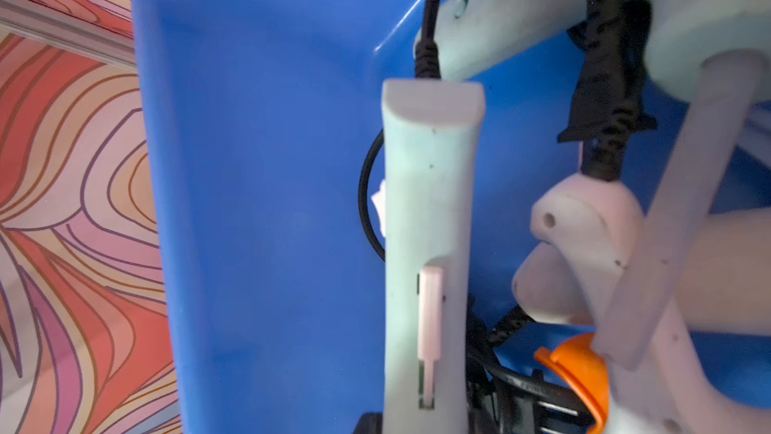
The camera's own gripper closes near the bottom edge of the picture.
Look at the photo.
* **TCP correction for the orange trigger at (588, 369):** Right 5.6 cm; up 0.1 cm
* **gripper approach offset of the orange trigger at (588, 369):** 2.2 cm
